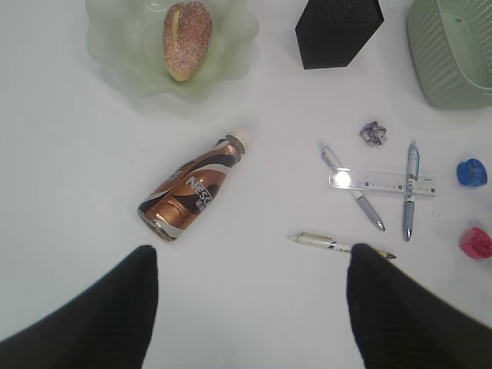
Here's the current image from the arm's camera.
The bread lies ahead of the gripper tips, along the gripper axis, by 41.5 centimeters.
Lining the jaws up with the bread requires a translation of 7.8 centimeters left and 8.0 centimeters up.
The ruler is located 43.0 centimeters from the end effector's fingertips.
